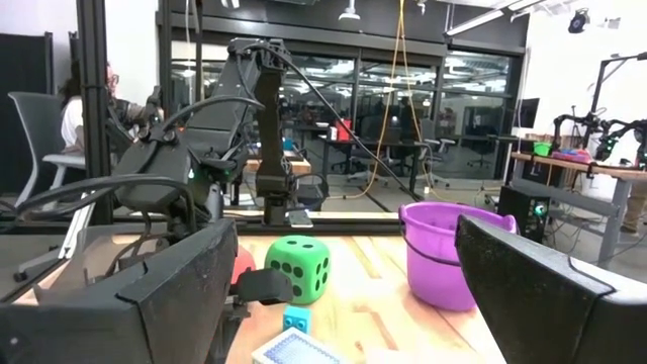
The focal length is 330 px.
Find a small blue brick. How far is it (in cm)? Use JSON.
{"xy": [297, 314], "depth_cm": 39.8}
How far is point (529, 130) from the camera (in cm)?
351.9
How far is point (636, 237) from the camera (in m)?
2.953
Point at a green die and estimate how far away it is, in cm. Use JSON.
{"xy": [297, 256], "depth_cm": 46.6}
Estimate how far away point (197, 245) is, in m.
0.084
